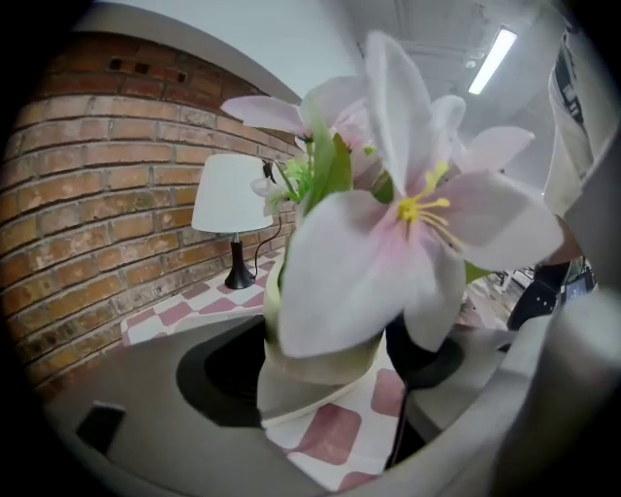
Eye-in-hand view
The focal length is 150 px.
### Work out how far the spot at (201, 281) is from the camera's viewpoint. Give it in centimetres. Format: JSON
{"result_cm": 37.6}

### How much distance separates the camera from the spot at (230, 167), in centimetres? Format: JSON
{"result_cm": 25.6}

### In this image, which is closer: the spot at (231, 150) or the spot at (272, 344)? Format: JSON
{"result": "spot at (272, 344)"}

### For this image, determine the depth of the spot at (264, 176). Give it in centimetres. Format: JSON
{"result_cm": 33.1}

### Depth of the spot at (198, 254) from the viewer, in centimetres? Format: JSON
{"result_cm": 36.2}

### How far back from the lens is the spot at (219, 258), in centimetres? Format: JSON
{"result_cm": 42.9}

